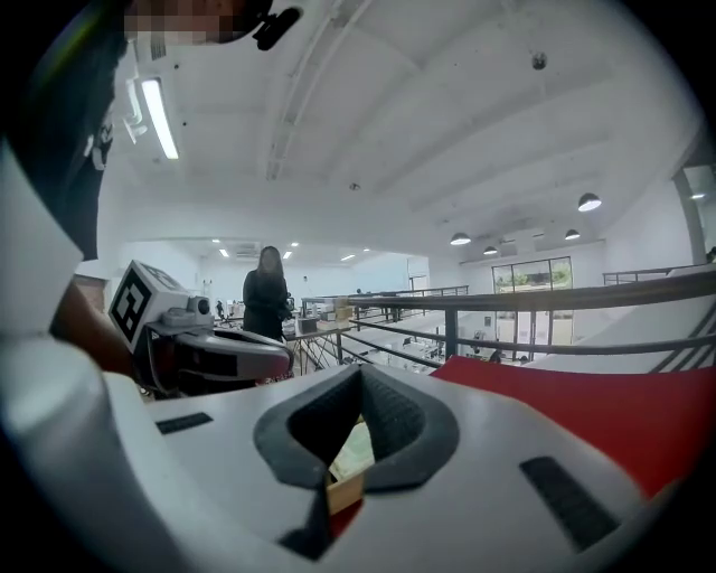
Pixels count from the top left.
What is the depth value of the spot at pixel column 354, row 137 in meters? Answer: It's about 2.41 meters away.
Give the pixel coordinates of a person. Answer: column 265, row 297
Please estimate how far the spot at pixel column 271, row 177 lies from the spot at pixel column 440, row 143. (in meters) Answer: roughly 3.37 meters
